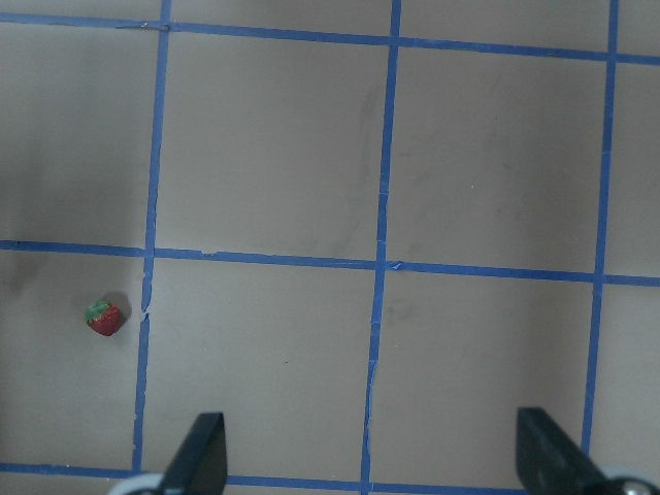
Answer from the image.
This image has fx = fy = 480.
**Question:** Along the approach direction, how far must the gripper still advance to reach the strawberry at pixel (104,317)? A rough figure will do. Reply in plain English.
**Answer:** Only counting the approach direction, the strawberry at pixel (104,317) is forward of the fingertip plane by 31 cm.

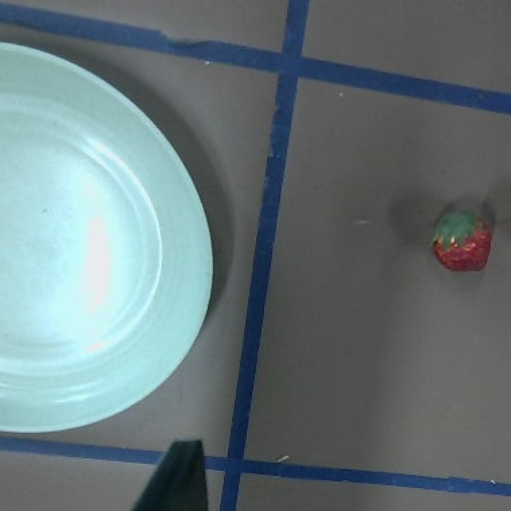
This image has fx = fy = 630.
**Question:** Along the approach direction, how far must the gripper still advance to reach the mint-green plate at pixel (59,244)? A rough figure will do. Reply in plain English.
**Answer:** Only counting the approach direction, the mint-green plate at pixel (59,244) is forward of the fingertip plane by 18 cm.

